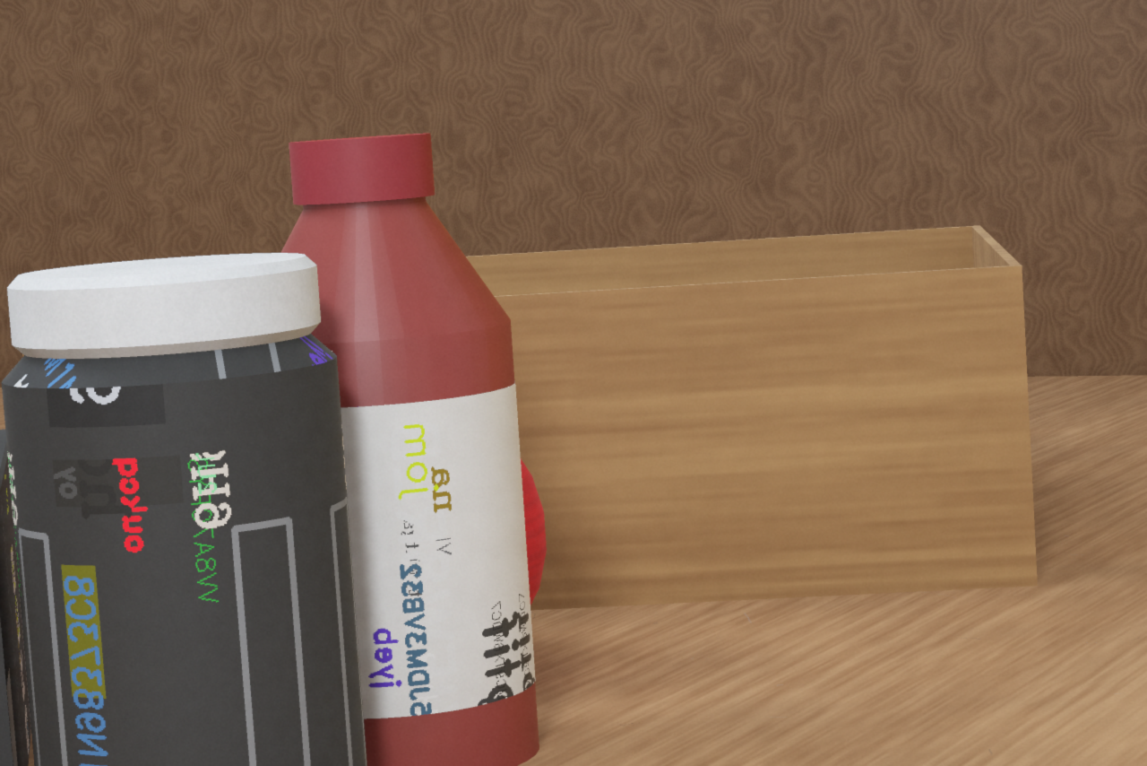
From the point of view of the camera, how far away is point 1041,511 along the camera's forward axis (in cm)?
89.1

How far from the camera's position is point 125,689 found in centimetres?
52.6

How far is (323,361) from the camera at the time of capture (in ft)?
1.78

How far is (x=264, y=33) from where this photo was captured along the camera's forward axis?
4.757 ft

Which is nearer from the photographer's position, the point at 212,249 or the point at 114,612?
the point at 114,612

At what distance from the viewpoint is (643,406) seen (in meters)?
0.77

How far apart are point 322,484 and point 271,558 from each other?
0.02 meters

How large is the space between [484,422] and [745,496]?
0.19m

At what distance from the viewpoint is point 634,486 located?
77.2cm

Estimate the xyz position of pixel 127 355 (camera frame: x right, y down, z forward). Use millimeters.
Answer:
(-82, -5, 523)

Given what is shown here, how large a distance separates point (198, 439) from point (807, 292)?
0.28m

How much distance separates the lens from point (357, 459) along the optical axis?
578mm

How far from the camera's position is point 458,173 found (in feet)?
4.61

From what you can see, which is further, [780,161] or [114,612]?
[780,161]

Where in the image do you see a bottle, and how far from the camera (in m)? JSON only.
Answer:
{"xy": [422, 459], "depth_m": 0.580}

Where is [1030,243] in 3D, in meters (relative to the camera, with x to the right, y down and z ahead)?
(0.204, -0.062, 1.270)

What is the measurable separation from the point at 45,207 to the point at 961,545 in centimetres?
86.9

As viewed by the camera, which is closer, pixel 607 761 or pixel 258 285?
pixel 258 285
